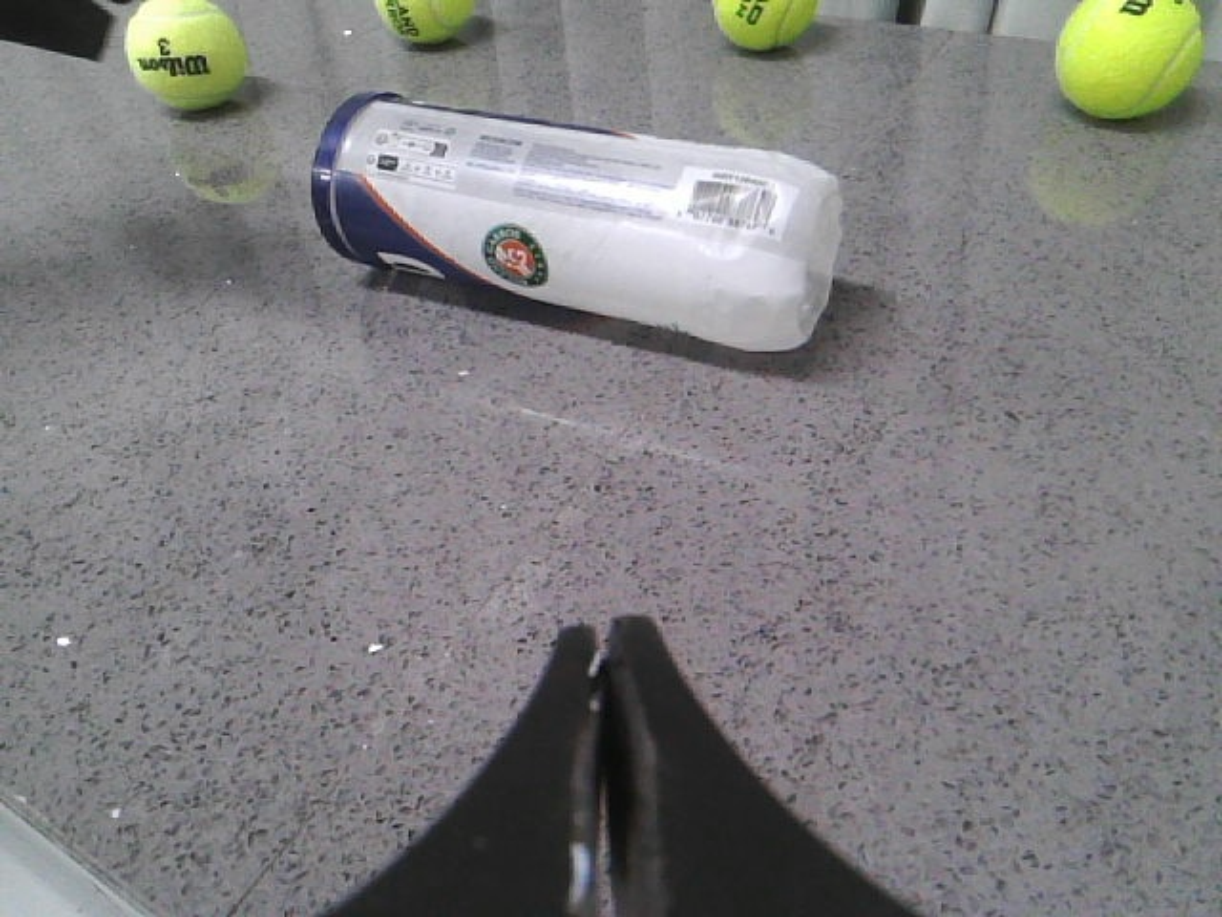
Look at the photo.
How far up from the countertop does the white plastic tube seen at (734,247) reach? I'd say 7.2 centimetres.
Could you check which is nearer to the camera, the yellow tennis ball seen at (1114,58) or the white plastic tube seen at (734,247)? It looks like the white plastic tube is nearer.
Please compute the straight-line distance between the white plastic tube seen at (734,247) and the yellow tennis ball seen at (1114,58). About 27.5 centimetres.
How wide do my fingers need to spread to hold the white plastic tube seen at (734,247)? 6.8 centimetres or so.
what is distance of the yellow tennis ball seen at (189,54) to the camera Roughly 56.5 centimetres from the viewpoint.
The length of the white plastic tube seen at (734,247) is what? Maybe 21.8 centimetres.
